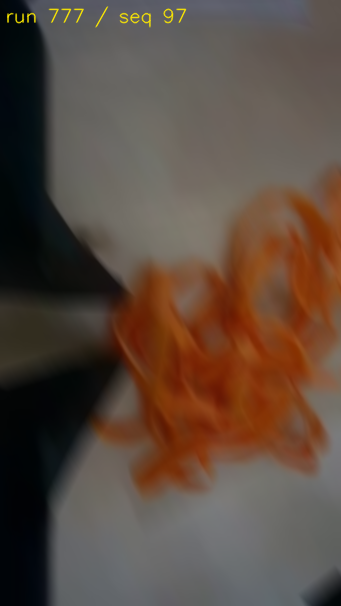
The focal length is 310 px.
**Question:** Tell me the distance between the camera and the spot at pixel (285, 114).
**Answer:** Approx. 12.1 centimetres.

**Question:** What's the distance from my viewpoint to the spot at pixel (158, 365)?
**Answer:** Approx. 10.1 centimetres.

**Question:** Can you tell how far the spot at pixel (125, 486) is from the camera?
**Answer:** Approx. 12.7 centimetres.

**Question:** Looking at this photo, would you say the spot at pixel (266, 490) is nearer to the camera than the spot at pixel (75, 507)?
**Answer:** Nope.

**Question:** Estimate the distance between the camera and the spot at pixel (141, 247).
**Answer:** Approx. 11.0 centimetres.

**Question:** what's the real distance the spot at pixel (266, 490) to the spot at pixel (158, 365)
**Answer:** Approx. 10.9 centimetres.

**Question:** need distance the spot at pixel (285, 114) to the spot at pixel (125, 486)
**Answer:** Approx. 16.5 centimetres.

